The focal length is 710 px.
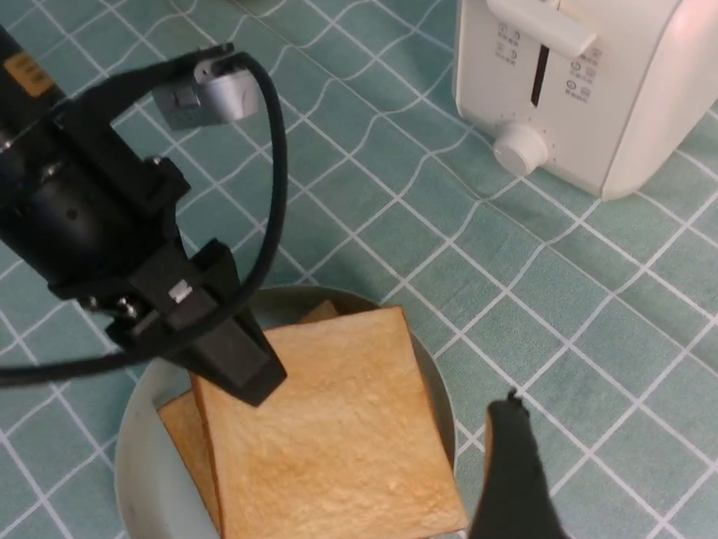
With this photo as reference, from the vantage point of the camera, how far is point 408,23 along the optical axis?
552 mm

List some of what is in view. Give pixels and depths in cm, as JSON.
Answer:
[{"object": "plate", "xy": [132, 471], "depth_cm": 39.6}]

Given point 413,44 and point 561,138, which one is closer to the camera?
point 561,138

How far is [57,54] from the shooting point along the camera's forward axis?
23.16 inches

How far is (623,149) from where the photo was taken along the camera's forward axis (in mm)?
382

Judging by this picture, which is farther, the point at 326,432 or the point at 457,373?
the point at 457,373

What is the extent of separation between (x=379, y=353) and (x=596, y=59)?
7.12 inches

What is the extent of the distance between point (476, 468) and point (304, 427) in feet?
0.342

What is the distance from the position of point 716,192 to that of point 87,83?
1.537ft

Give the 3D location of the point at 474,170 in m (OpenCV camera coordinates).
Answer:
(0.079, -0.067, 0.481)

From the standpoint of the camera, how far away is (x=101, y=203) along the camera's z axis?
0.265 metres

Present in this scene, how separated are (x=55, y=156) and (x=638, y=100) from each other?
26.6 centimetres

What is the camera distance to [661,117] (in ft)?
1.189

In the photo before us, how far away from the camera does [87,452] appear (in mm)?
423

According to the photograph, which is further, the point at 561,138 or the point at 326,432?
the point at 561,138

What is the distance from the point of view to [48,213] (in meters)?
0.256

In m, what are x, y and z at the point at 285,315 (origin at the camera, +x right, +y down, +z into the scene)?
(-0.045, 0.029, 0.438)

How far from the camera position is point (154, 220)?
0.271 m
